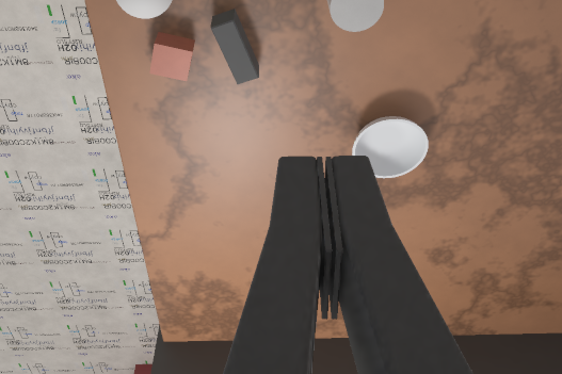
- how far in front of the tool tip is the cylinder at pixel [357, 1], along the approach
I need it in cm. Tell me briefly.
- About 31.2 centimetres, forward only.
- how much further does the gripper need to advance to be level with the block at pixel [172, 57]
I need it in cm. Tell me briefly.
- 32.5 centimetres in the pointing direction.
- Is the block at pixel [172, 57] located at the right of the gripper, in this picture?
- No.
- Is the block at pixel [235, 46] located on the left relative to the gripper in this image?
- Yes.
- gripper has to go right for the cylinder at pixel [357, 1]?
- Yes.
